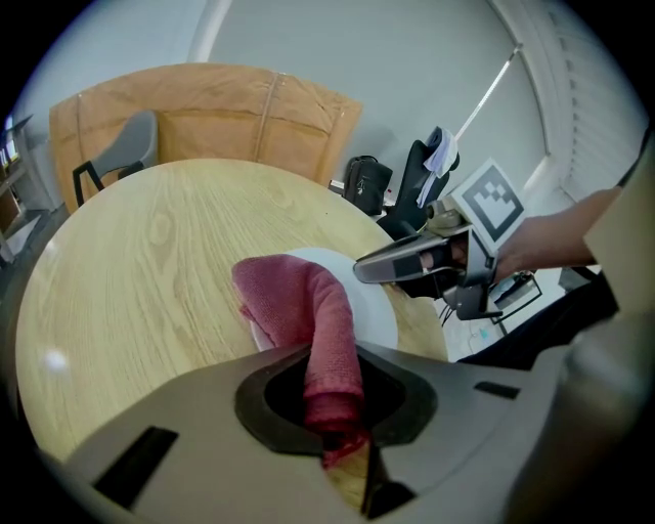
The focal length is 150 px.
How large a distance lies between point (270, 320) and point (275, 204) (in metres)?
0.197

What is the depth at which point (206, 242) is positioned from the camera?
0.139 m

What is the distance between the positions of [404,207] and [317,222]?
82.0 cm

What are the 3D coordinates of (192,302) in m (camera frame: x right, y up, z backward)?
(-0.111, -0.032, -0.100)

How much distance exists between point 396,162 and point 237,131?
1.090 meters

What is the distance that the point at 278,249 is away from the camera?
17.9cm

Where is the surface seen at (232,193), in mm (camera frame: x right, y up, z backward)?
(-151, 109, -208)

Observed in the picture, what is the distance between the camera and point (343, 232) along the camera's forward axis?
267 millimetres

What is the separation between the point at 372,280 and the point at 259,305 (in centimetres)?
12.4

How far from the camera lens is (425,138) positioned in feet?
2.913

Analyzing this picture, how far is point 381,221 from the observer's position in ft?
2.982

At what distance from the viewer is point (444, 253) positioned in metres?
0.131

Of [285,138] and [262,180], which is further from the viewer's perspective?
[285,138]

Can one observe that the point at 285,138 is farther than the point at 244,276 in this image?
Yes

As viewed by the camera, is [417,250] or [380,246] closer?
[417,250]

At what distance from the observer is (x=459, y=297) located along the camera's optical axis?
137mm

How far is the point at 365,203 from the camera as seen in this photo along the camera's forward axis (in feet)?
3.513

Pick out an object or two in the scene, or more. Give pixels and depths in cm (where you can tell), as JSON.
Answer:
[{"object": "white plate", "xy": [378, 312], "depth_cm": 17.2}, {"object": "desk", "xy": [144, 277]}, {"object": "red cloth", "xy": [302, 308]}]
